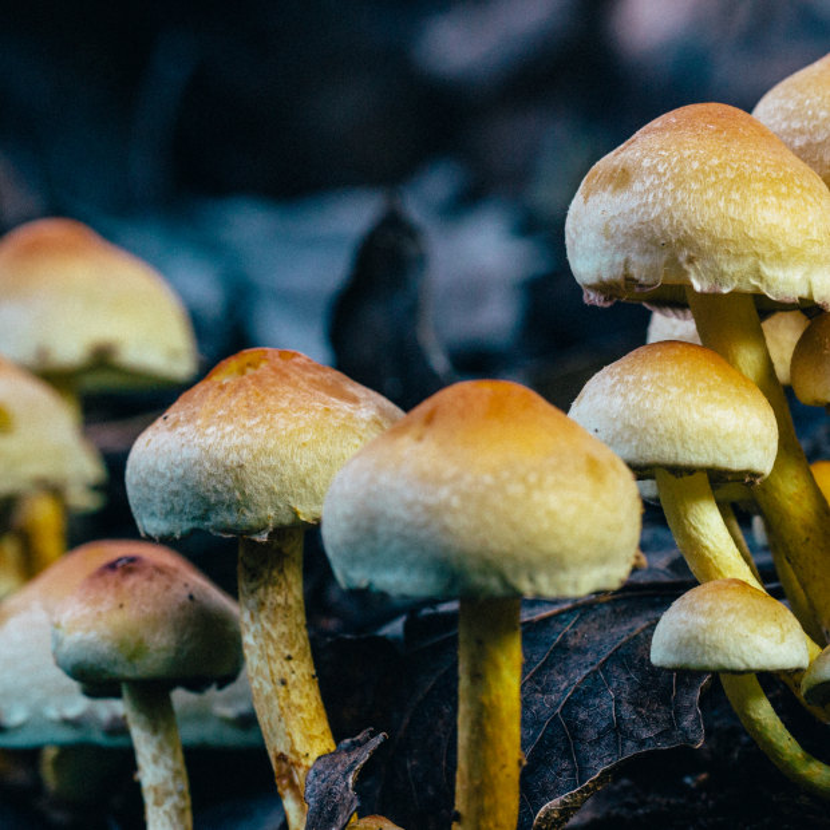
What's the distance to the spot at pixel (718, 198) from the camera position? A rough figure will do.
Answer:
It's roughly 7 in from the lens.
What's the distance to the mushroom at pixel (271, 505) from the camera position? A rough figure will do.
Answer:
It's roughly 7 in from the lens.
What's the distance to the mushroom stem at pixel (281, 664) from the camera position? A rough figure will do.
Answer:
It's roughly 7 in from the lens.
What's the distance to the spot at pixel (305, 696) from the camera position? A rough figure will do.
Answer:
It's roughly 7 in from the lens.
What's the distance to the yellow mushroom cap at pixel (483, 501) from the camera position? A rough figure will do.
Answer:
It's roughly 5 in from the lens.
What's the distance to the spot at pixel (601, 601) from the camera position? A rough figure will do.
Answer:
It's roughly 8 in from the lens.
